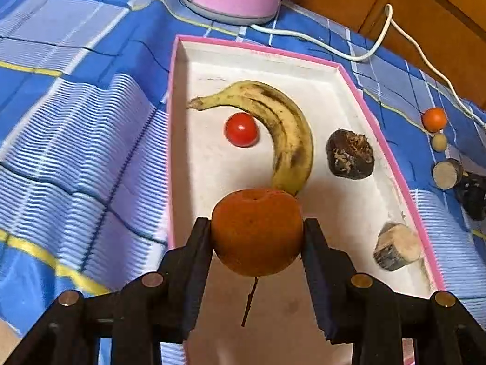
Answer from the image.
Operator: Does sliding the pink-rimmed white tray at pixel (304, 237) across to the small red tomato at pixel (242, 129) bring it closer to the camera or take it farther from the camera?
Robot: Farther.
Operator: Destination is the pink-rimmed white tray at pixel (304, 237). Moving the banana there: closer to the camera or farther from the camera?
Robot: Closer.
Operator: For horizontal centring in the photo, must the dark wrinkled fruit at pixel (349, 154) travel left or right?
Robot: Left.
Operator: Is the small red tomato at pixel (242, 129) skinnier than 1 centimetre?
Robot: No.
Operator: Image-space vertical direction needed to move the banana onto the orange fruit at pixel (256, 231): up or down?
Robot: Down.
Operator: Which way along the image's horizontal axis does the orange fruit at pixel (256, 231) need to go to meet the dark wrinkled fruit at pixel (349, 154)? Reply with left or right.
Robot: Right.
Operator: The dark wrinkled fruit at pixel (349, 154) is the goal; which way does the pink-rimmed white tray at pixel (304, 237) move relative to the camera: farther or closer?
Robot: Farther.
Operator: Looking at this image, is the small red tomato at pixel (242, 129) placed to the right or the left of the dark wrinkled fruit at pixel (349, 154)?
Robot: Left.
